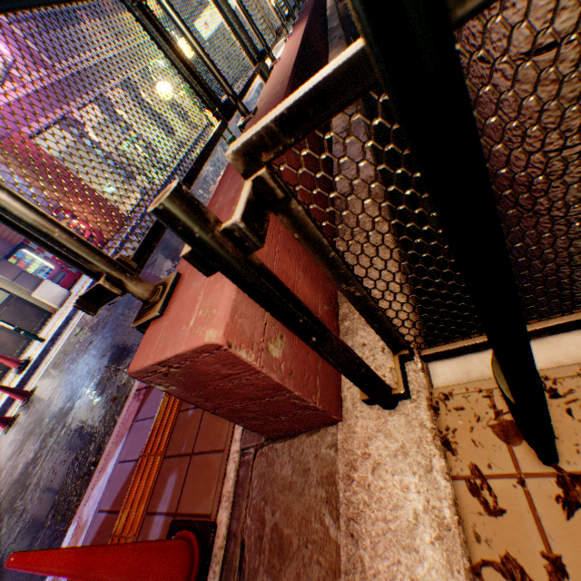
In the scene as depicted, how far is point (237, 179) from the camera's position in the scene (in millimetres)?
1762

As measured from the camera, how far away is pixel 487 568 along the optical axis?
84 cm

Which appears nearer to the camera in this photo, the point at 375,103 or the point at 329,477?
the point at 329,477

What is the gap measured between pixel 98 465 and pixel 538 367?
397cm

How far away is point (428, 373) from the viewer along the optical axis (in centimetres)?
132

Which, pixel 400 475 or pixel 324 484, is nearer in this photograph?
pixel 400 475

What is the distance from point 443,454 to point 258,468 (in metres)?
1.00

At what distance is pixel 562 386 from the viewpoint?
97 centimetres

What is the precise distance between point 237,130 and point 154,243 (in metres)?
11.0

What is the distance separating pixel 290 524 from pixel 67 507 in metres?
3.16

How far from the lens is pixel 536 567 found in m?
0.79

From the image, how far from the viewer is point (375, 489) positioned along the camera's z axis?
3.49 ft

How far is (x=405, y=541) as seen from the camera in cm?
93

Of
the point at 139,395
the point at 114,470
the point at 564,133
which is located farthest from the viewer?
the point at 139,395

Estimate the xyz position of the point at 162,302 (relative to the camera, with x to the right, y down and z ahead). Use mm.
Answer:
(-527, 51, 1201)

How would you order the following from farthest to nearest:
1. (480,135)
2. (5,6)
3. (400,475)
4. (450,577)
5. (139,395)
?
(139,395), (5,6), (400,475), (450,577), (480,135)

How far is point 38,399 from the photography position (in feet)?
19.4

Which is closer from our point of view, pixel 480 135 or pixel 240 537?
pixel 480 135

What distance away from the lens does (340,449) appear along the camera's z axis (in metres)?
1.22

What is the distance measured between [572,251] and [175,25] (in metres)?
3.21

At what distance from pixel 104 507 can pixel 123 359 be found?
249 centimetres

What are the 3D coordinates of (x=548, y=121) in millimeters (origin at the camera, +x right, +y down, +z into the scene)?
(1040, -682, 1170)

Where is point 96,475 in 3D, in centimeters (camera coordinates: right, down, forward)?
(-203, 193, 304)
